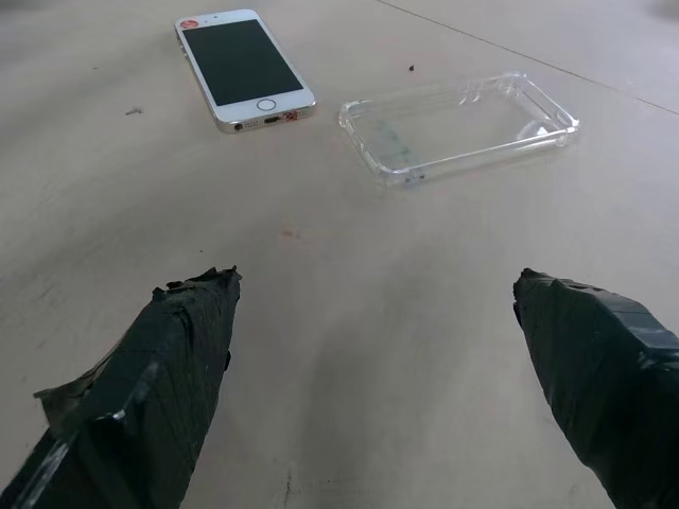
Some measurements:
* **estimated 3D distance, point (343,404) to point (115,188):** 14 centimeters
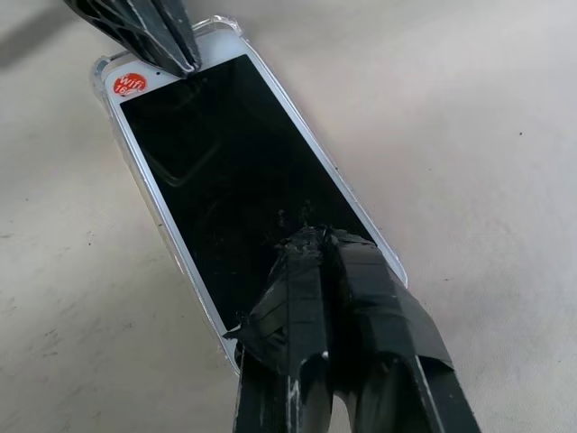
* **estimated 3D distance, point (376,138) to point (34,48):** 13 centimeters
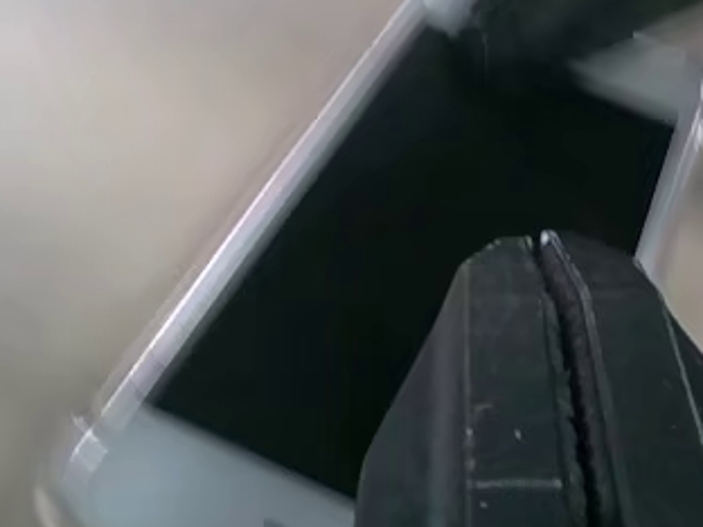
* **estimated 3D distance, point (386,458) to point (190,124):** 9 centimeters
